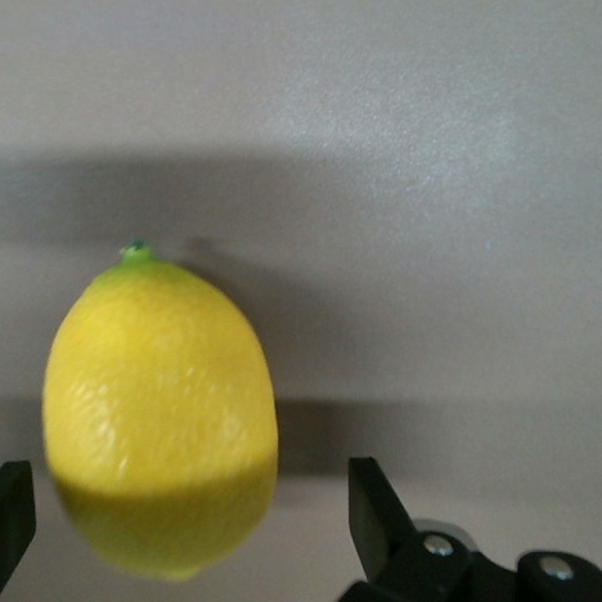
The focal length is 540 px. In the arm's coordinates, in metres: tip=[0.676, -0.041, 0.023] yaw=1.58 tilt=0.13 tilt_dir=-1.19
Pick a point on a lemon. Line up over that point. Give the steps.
Lemon: at (162, 415)
Where the gripper would land: (192, 466)
Gap right in the picture ≈ -0.002 m
Gap up in the picture ≈ 0.029 m
Picture right, in the arm's axes = (cos(yaw), sin(yaw)) = (cos(1.58), sin(1.58)) = (-0.009, 1.000)
Picture up, in the arm's axes = (-sin(yaw), cos(yaw)) = (-1.000, -0.009)
Move = gap right × picture right + gap up × picture up = -0.002 × (-0.009, 1.000) + 0.029 × (-1.000, -0.009) = (-0.029, -0.002) m
Goal = tip + move = (0.676, -0.041) + (-0.029, -0.002) = (0.647, -0.043) m
Length of the move = √((-0.029)² + (-0.002)²) = 0.029 m
Already lined up (within 0.02 m)? 0.029 ≥ 0.02, so no
